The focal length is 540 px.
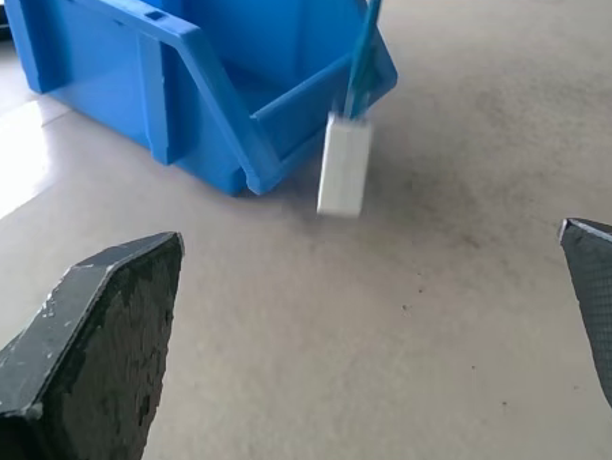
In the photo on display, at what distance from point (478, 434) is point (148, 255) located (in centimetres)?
13.4

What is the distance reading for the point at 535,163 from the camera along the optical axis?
0.285 meters

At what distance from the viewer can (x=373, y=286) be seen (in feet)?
0.706

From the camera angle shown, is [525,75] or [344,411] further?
[525,75]

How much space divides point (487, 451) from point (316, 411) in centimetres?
5.6

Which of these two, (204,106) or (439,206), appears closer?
(204,106)

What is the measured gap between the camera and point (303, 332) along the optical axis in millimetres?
197

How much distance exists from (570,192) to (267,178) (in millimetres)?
164

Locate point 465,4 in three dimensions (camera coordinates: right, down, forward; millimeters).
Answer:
(132, -186, 432)

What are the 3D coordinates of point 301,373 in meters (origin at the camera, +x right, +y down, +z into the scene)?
(-0.001, 0.049, 0.184)

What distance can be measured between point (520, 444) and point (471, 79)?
0.790ft

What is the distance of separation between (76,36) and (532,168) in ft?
0.755

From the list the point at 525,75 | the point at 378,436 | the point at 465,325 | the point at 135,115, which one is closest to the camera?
the point at 378,436

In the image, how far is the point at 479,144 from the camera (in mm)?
293

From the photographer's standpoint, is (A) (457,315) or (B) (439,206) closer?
(A) (457,315)

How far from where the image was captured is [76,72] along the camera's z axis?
0.809 ft

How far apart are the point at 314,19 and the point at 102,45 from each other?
9.9 cm

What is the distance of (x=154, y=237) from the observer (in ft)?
0.313

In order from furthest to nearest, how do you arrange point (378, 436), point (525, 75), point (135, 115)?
point (525, 75) > point (135, 115) > point (378, 436)

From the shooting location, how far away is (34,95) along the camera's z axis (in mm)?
285

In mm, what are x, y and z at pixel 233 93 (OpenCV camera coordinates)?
(-26, -50, 194)

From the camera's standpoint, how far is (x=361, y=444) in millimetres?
168

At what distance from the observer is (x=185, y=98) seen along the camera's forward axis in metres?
0.214
